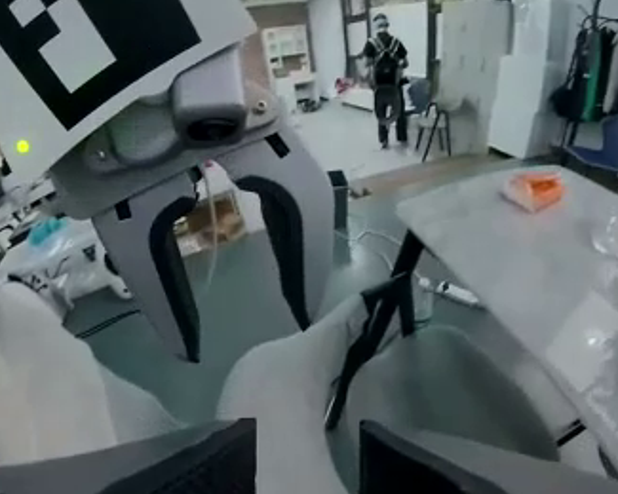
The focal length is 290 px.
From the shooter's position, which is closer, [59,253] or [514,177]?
[514,177]

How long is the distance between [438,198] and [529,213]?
0.616 ft

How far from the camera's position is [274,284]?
1536mm

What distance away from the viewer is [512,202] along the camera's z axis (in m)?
0.53

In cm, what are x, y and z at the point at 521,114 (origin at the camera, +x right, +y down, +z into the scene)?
(208.3, -136.8, 237.1)

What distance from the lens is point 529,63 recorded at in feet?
6.87

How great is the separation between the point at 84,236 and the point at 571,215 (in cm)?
215.3

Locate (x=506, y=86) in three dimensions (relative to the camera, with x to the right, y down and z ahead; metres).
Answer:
(1.969, -1.681, 2.414)

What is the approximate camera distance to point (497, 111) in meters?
2.63

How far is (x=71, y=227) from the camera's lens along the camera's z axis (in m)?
1.64

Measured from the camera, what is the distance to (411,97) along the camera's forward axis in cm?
379.4

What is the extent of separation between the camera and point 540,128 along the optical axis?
7.657ft

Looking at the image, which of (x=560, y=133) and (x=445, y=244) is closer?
(x=445, y=244)

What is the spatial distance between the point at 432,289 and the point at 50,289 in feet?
6.84

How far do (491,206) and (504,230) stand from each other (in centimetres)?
8.6

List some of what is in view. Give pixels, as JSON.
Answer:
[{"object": "glossy white counter", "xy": [563, 285]}]

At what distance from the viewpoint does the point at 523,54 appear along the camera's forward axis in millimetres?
2118
